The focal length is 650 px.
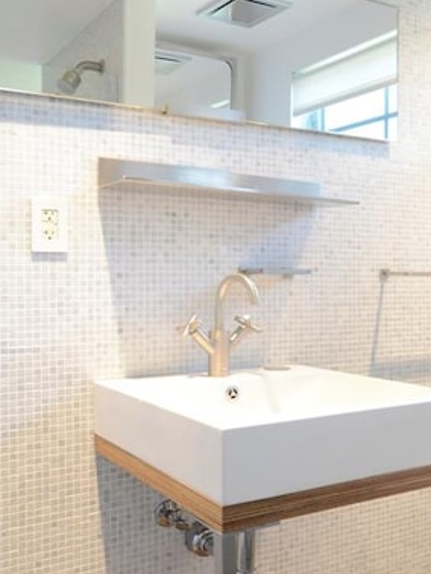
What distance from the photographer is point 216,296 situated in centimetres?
175

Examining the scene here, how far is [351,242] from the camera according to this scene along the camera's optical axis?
2.03 meters

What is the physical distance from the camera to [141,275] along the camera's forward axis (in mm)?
1665

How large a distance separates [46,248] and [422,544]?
62.2 inches

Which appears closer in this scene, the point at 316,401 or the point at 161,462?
the point at 161,462

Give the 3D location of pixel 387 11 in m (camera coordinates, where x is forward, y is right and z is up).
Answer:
(2.08, 0.53, 0.86)

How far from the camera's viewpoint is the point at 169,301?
171 centimetres

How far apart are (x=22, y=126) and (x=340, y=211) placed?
98 cm

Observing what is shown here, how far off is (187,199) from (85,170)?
0.95ft

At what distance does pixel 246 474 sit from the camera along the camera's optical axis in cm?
109

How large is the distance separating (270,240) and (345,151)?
401mm

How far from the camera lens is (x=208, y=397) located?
161 centimetres

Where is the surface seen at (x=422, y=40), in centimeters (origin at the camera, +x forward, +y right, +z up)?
(219, 68, 81)

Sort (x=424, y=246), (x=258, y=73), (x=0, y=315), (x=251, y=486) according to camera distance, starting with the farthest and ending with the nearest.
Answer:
(x=424, y=246), (x=258, y=73), (x=0, y=315), (x=251, y=486)

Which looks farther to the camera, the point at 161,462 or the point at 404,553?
the point at 404,553

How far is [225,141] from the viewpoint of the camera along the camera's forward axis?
5.92 ft

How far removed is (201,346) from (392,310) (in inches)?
28.9

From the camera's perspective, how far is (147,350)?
168 cm

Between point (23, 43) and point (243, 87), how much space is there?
611 mm

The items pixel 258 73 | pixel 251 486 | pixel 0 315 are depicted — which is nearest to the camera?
pixel 251 486

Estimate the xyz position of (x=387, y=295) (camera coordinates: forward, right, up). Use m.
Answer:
(2.10, 0.55, -0.03)

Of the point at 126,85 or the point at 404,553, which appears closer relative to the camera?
the point at 126,85

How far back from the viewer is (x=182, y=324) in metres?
1.73
